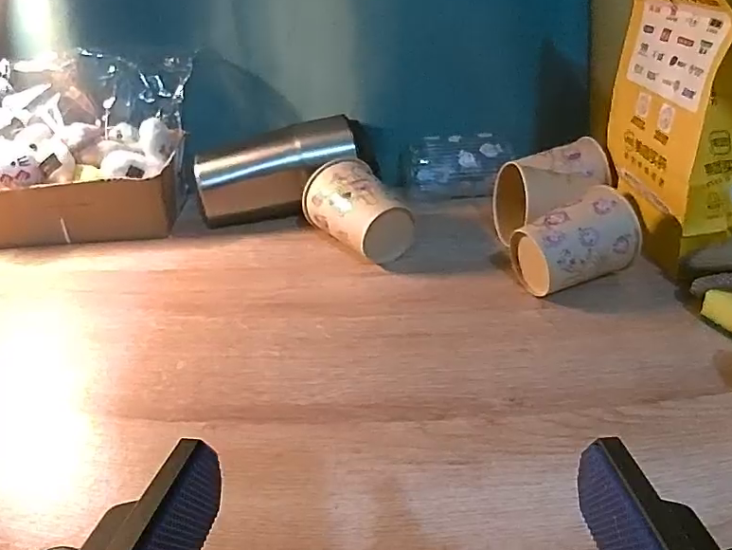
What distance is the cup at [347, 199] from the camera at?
47 cm.

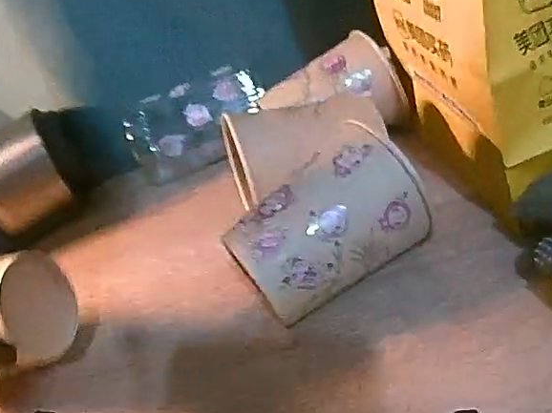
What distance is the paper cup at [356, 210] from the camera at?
25 cm.

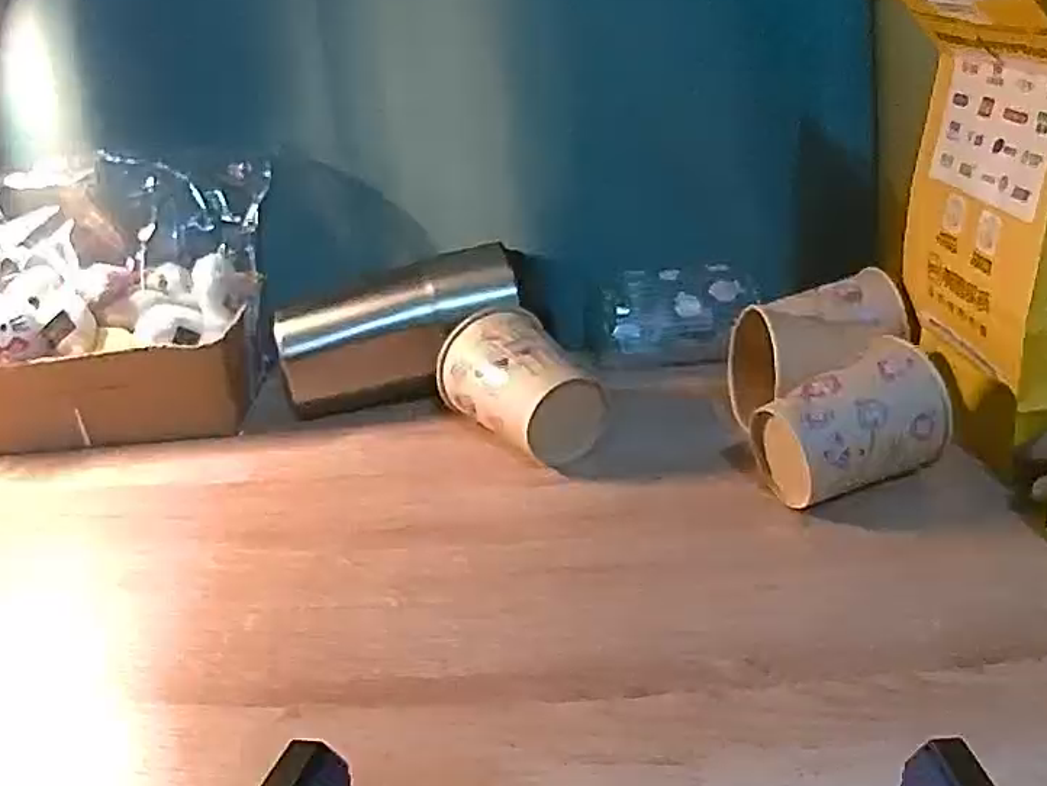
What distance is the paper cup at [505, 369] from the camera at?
47 cm.

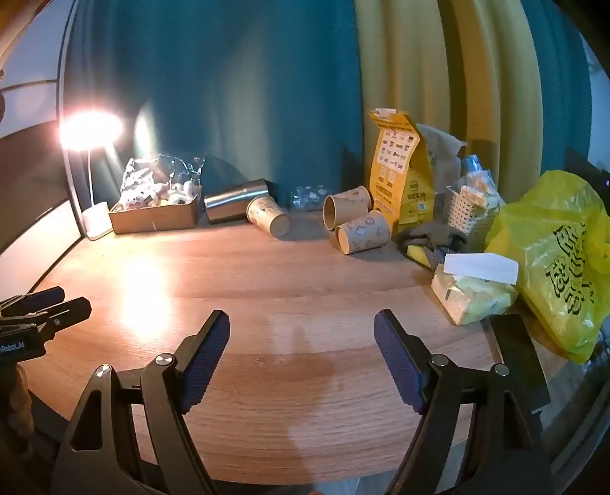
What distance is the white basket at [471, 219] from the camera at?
35 cm.

